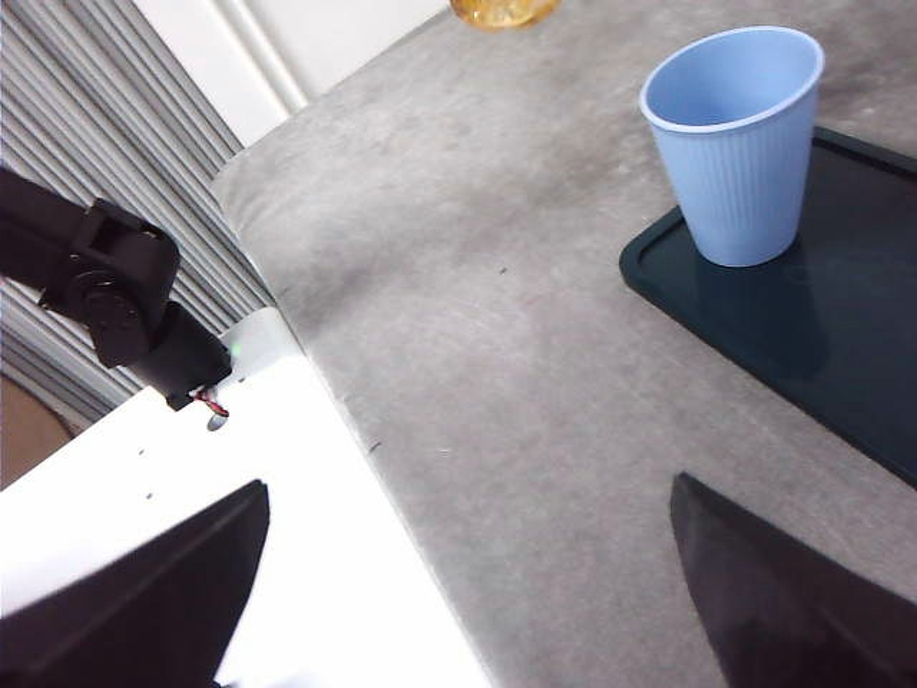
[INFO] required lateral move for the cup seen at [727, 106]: right
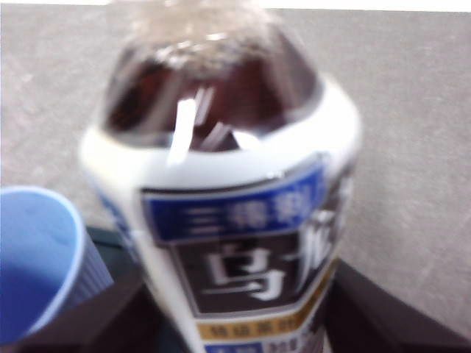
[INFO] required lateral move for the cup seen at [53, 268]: left
